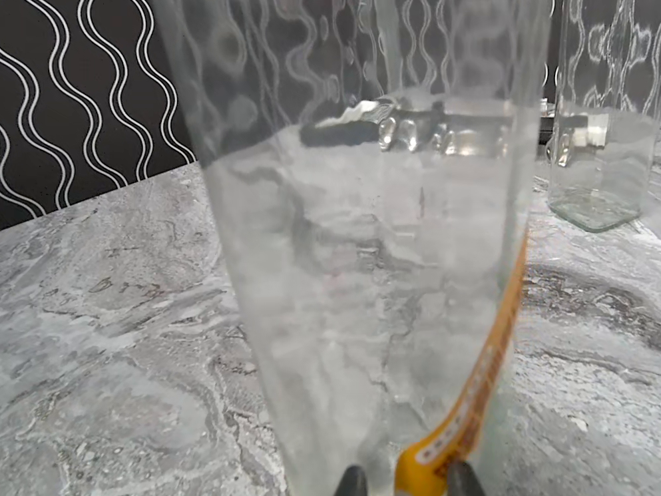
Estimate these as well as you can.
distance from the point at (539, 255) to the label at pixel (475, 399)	214mm
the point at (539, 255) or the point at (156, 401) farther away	the point at (539, 255)
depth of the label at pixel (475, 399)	95mm
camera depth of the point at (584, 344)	211mm
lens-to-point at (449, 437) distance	88mm
